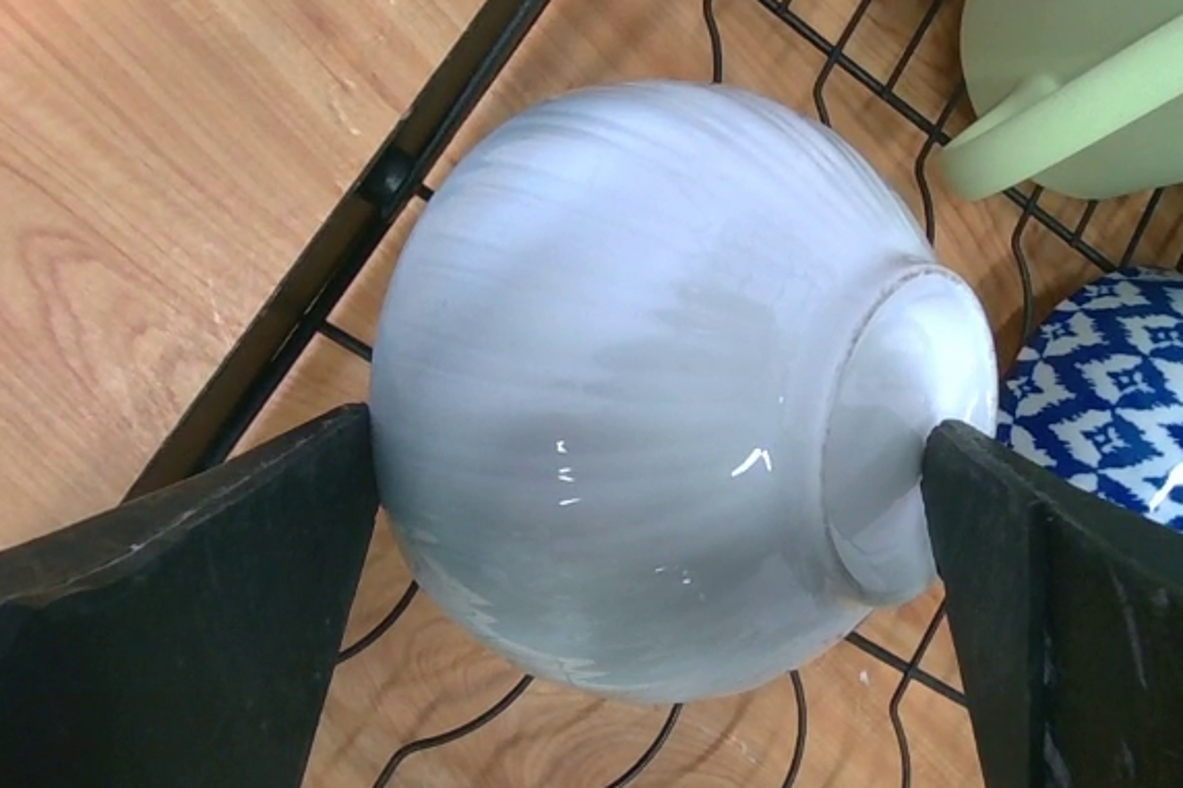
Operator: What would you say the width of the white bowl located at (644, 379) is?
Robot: 3.5 inches
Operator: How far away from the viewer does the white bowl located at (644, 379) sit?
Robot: 4.8 inches
